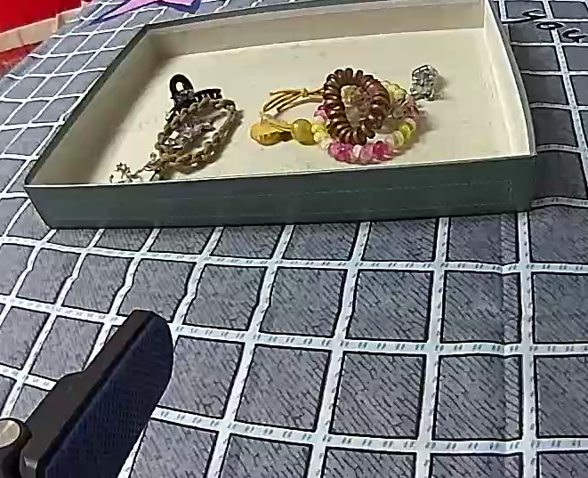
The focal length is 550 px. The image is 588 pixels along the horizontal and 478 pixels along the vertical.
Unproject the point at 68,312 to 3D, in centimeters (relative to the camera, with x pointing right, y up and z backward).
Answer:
(-12.2, -4.2, -27.6)

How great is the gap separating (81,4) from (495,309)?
4.006ft

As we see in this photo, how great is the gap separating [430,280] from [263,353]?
0.263 feet

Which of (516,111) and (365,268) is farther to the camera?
(516,111)

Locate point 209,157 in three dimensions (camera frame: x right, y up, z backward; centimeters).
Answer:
(-5.3, 4.9, -33.6)

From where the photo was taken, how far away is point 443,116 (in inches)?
12.50

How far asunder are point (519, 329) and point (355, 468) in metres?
0.088

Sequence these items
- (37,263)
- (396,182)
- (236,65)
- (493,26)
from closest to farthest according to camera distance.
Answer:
(396,182), (37,263), (493,26), (236,65)

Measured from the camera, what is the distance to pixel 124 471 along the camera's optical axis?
20.8 cm

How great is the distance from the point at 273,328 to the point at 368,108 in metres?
0.143

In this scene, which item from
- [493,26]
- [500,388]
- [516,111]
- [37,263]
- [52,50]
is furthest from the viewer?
[52,50]

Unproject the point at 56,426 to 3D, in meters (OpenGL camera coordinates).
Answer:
(-0.038, -0.030, -0.078)

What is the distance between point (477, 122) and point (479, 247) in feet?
0.322

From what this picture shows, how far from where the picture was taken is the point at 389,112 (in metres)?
0.311

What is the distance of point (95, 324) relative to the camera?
267 millimetres

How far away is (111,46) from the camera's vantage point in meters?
0.516

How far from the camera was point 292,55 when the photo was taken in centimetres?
40.9

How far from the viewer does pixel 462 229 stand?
0.257 meters

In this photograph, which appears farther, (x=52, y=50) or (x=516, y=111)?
(x=52, y=50)

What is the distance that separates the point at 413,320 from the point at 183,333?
0.344 ft

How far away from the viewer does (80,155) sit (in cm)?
35.6

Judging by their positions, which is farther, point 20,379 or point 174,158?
point 174,158

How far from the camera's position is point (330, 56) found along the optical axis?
0.395 m
